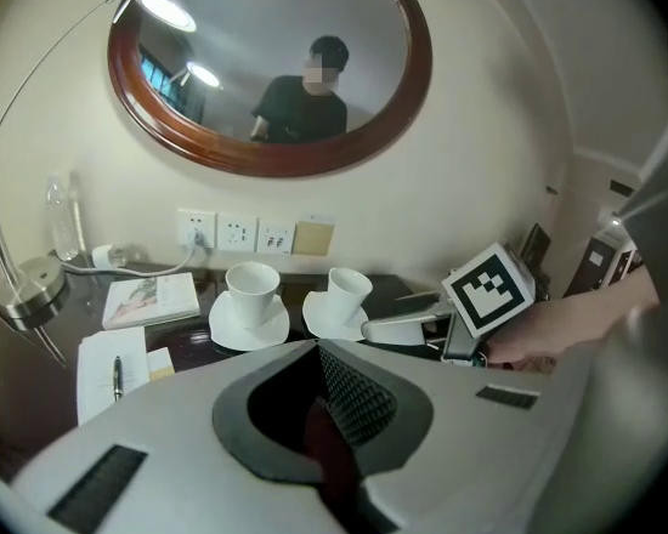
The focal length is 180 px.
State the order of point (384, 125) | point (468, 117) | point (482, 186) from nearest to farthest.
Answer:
point (384, 125) → point (468, 117) → point (482, 186)

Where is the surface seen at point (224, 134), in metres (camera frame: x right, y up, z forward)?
(-0.210, 0.255, 0.262)

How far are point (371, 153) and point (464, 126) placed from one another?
0.428m

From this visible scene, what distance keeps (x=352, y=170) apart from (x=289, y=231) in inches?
8.68

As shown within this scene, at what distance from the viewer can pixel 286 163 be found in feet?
1.096

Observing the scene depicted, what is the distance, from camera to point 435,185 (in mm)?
539

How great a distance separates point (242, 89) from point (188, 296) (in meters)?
0.418

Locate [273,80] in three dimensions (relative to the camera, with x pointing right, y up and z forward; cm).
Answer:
(-11.1, 36.6, 24.2)

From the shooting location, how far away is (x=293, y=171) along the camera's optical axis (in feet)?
1.142

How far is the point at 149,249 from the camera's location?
1.044 feet

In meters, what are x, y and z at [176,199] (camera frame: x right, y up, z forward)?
(-0.339, 0.140, 0.297)

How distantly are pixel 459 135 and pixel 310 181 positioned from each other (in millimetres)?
554

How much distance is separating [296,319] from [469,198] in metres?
0.792

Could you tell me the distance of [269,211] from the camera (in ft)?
1.299

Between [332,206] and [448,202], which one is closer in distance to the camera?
[332,206]

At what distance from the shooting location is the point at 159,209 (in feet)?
0.948

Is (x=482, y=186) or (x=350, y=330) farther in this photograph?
(x=482, y=186)

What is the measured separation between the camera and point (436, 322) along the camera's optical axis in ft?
0.600

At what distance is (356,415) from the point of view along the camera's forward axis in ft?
0.251

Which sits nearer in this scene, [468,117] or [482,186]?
[468,117]

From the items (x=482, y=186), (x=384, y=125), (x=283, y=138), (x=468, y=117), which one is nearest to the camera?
(x=283, y=138)

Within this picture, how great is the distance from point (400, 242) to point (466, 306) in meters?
0.475

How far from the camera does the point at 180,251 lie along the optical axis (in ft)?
1.163
